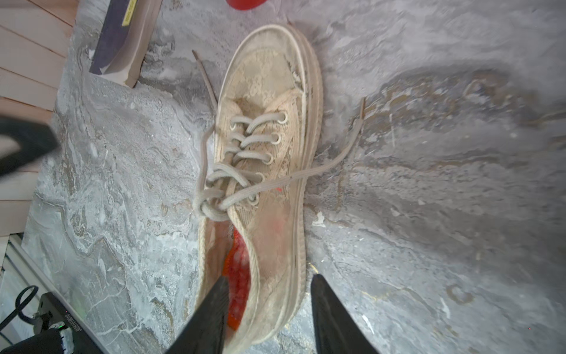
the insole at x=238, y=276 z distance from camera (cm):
14.1
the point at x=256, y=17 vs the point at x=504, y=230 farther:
point at x=256, y=17
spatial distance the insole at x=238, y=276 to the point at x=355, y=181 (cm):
12.0
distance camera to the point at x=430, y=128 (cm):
15.6
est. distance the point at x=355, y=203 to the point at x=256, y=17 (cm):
22.4
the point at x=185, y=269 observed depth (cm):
24.1
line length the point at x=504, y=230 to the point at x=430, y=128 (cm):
8.0
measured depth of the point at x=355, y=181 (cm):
17.4
